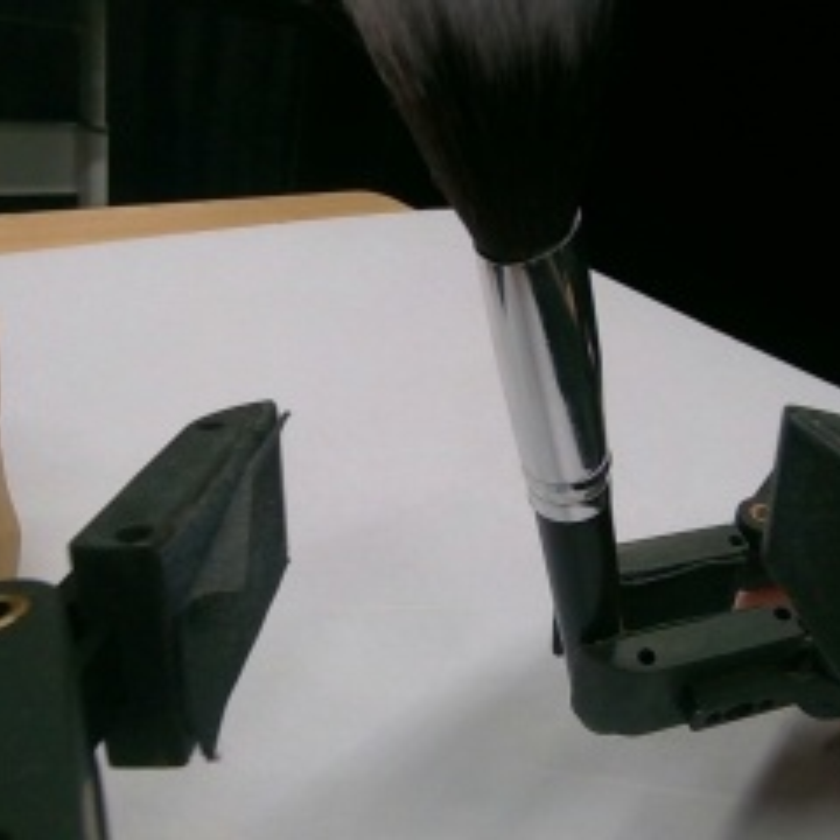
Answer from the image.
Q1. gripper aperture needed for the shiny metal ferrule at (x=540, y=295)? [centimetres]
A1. approx. 1.2 cm

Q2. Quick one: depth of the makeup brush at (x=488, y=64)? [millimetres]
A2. approx. 65 mm

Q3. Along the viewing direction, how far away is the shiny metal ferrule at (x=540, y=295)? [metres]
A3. approx. 0.085 m

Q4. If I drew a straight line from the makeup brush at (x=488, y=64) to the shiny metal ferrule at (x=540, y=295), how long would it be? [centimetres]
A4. approx. 2.7 cm

